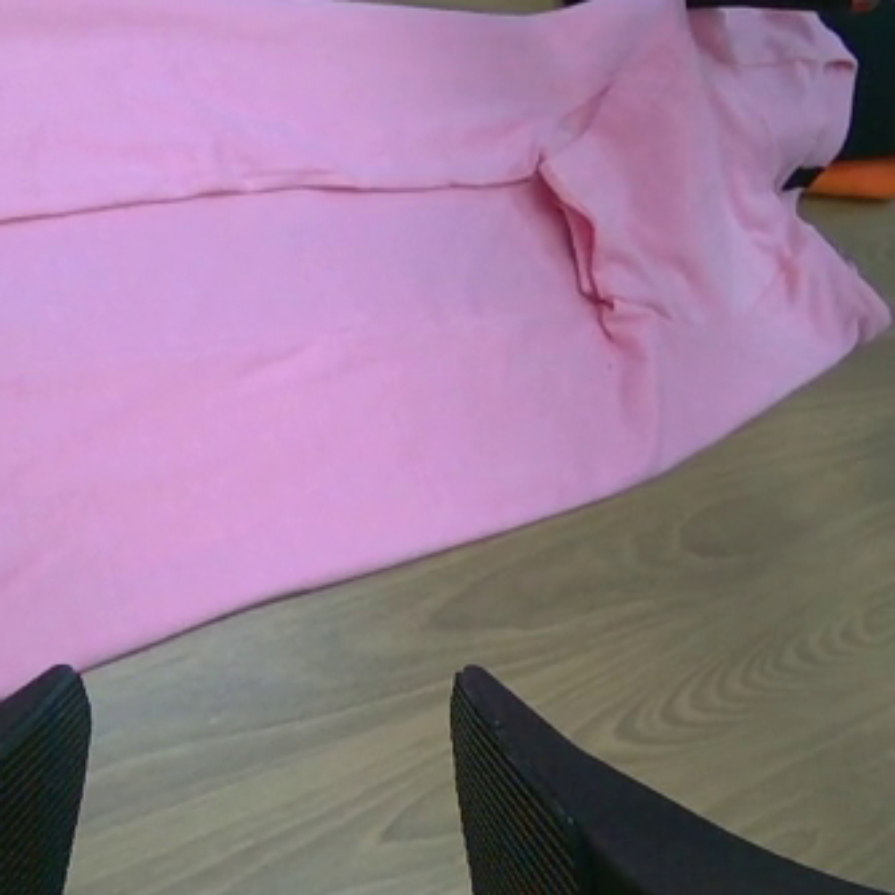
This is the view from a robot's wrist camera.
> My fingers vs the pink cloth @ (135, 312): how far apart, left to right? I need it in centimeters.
The side offset from the fingertips to the pink cloth @ (135, 312) works out to 5.5cm left.
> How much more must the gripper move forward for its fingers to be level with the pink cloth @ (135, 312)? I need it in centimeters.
The fingertips would draw level with the pink cloth @ (135, 312) after a forward move of 22.2cm.
